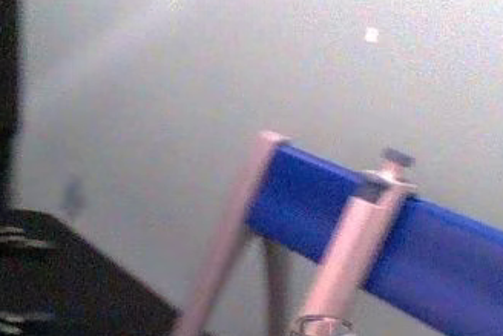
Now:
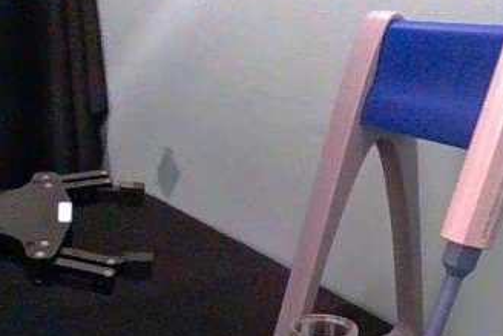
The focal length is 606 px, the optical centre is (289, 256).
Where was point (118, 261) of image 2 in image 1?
[23, 320]
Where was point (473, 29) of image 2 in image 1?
[335, 170]
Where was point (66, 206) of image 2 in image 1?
out of view
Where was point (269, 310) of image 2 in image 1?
out of view
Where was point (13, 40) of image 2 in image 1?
out of view
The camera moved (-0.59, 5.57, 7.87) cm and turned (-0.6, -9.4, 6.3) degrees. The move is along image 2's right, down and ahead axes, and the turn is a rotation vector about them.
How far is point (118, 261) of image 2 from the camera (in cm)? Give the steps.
In image 1: (23, 320)
Lens distortion: small
Corrected for the turn = (23, 320) rotated by (0.6, 9.4, -6.3) degrees = (142, 332)
Shift in y = 332 - 261 = 71 px
Pixels from centre = 332 - 256 = 76 px
Depth = (focal length * move down - pixels from centre * move ahead) / shift = (606 * 5.57 - 76 * 7.87) / 71 = (3375.42 - 598.12) / 71 = 2777.3 / 71 = 39.1 cm
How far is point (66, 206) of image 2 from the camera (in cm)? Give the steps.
In image 1: out of view, so can't triangulate
Estimated depth ≈ 40.9 cm
